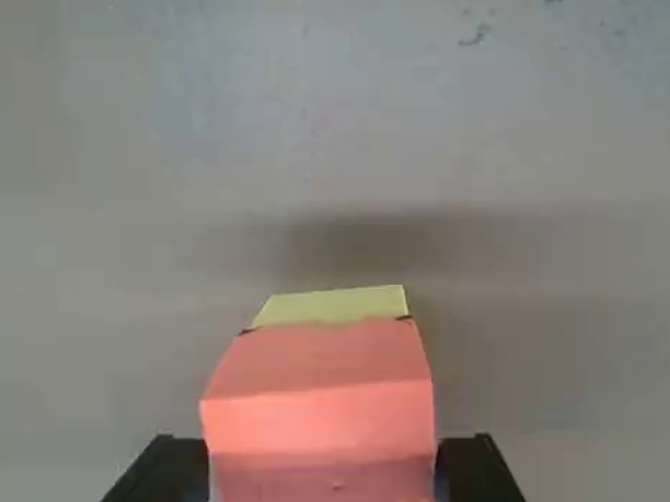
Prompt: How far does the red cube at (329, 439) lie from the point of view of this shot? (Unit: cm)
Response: about 12.9 centimetres

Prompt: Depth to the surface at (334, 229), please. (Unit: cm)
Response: about 25.4 centimetres

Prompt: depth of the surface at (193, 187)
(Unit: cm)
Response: about 25.4 centimetres

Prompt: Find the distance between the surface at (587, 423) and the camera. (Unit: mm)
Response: about 264 millimetres

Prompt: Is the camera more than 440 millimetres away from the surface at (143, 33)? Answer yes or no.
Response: no

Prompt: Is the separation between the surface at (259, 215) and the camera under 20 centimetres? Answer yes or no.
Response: no

